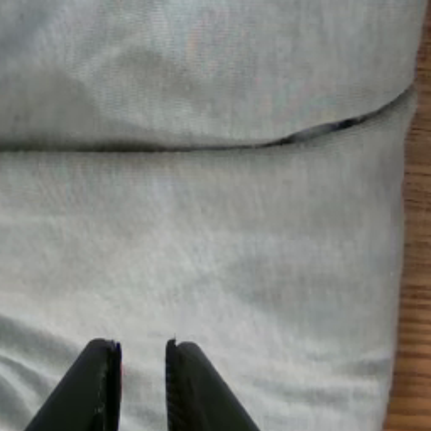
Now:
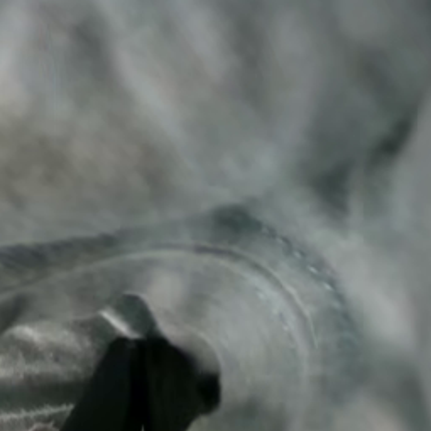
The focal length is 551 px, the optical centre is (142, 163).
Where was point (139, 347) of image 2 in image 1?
on the gripper
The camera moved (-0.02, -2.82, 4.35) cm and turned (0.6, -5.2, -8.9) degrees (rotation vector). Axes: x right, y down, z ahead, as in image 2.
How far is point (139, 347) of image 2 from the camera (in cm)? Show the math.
Same point in image 1: it moves with the camera, so can't triangulate
Depth by eye ≈ 8.8 cm
